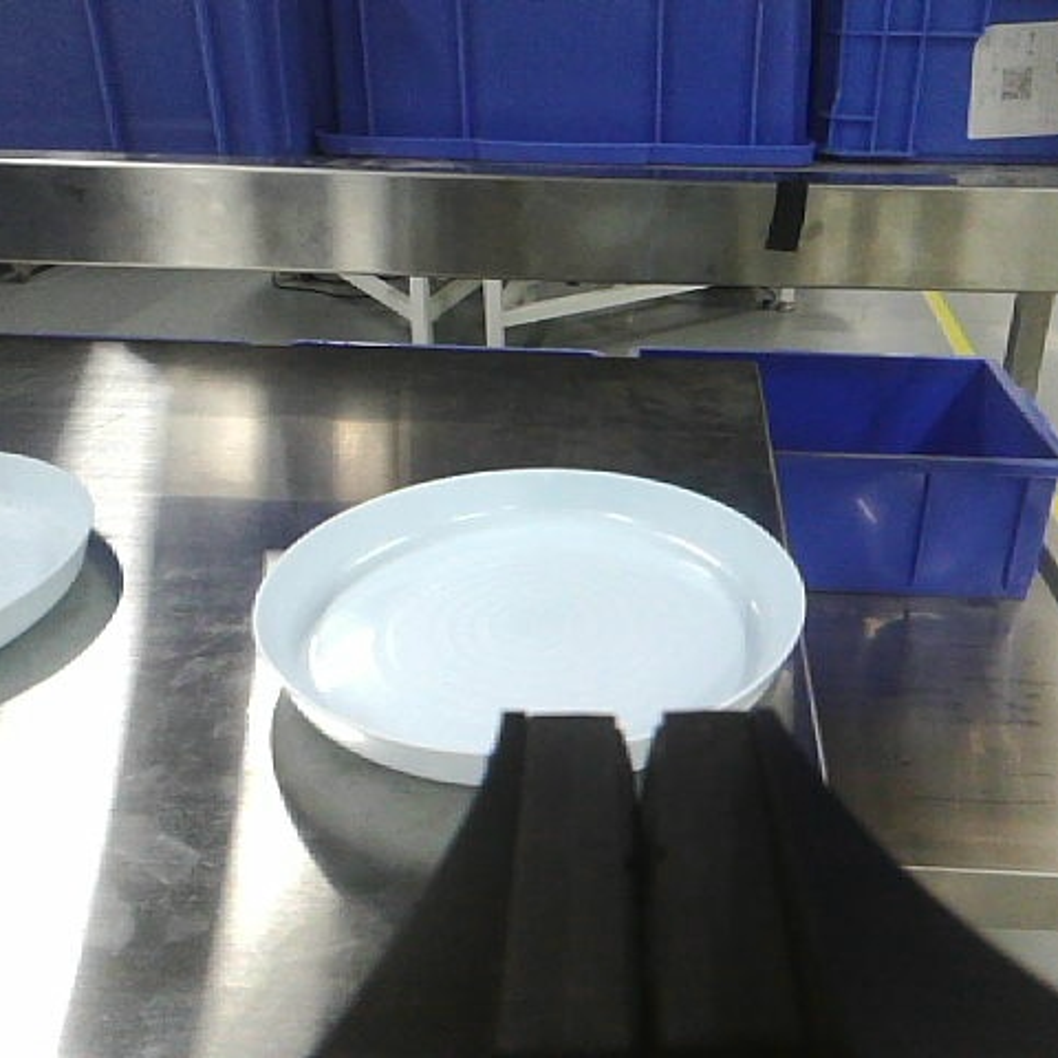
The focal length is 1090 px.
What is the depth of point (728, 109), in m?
0.76
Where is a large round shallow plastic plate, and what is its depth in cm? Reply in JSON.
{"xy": [463, 600], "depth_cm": 39.9}
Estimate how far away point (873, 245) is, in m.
0.61
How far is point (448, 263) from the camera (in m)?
0.63
